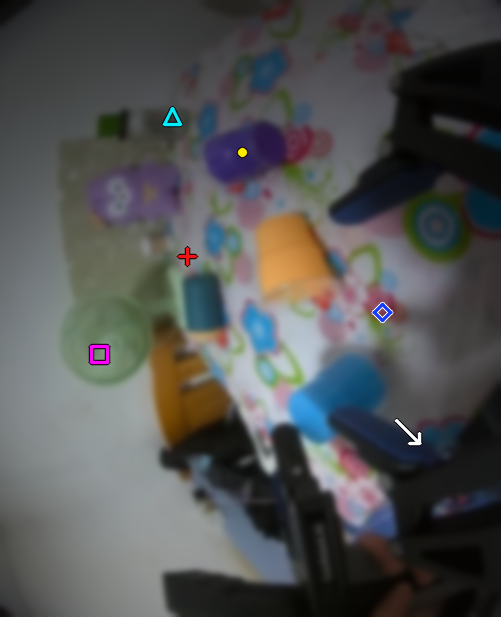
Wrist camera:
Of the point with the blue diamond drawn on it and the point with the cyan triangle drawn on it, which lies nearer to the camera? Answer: Looks like the point with the blue diamond drawn on it.
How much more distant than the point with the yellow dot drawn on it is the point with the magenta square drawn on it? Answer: The point with the magenta square drawn on it sits 9.6 inches further back.
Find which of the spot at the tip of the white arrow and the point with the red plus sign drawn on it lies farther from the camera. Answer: the point with the red plus sign drawn on it
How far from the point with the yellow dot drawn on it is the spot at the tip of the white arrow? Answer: Roughly 10.6 inches in a straight line.
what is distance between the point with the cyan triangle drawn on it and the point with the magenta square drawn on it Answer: ~20.1 inches
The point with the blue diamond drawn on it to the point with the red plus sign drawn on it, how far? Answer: About 17.9 inches.
